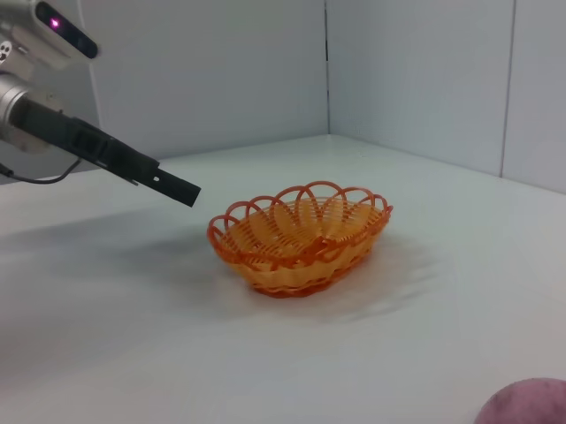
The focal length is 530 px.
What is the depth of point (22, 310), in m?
0.409
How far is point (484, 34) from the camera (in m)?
0.668
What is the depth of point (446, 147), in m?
0.760
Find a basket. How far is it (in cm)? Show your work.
Location: (292, 247)
Edges: (226, 262), (390, 216)
Span in pixels = √((390 - 226)² + (262 - 216)²) = 170 px
Actual span ≈ 14.0 cm
Distance = focal length · actual span / span in pixels = 530 · 14.0 / 170 = 43.6 cm
